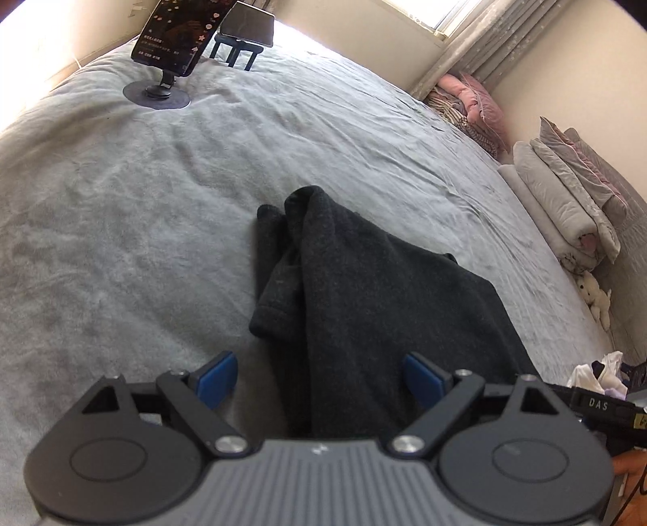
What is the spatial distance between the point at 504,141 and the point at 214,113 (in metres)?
2.221

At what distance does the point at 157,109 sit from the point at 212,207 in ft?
0.548

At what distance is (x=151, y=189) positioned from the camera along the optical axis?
0.574 feet

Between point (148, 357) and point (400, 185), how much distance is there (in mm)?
382

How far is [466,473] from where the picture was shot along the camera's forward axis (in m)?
0.047

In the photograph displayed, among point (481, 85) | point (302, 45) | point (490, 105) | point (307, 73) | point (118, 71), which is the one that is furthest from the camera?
point (481, 85)

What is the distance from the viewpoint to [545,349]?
0.392 meters

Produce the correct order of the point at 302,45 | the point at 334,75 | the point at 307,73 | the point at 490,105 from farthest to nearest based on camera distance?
the point at 490,105
the point at 302,45
the point at 334,75
the point at 307,73

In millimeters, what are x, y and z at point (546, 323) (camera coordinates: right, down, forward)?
(443, 76, 461)

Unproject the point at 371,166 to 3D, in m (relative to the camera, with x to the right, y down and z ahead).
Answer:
(0.072, -0.161, 0.387)

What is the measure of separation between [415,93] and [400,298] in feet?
7.961

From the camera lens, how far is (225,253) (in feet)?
0.600

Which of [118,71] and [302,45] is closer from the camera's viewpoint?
[118,71]

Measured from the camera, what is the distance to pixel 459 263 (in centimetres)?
36.2

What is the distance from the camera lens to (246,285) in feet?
0.584

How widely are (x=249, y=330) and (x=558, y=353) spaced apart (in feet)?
1.858

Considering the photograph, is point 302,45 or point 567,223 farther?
point 567,223

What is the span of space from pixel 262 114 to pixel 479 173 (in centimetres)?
85.0

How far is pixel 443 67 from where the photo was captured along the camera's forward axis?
1735mm

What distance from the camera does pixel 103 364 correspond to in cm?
10.8

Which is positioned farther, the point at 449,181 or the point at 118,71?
the point at 449,181

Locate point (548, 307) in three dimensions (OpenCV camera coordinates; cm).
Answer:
(50.8, 5.0, 52.5)

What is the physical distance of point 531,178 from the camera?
3.559 ft
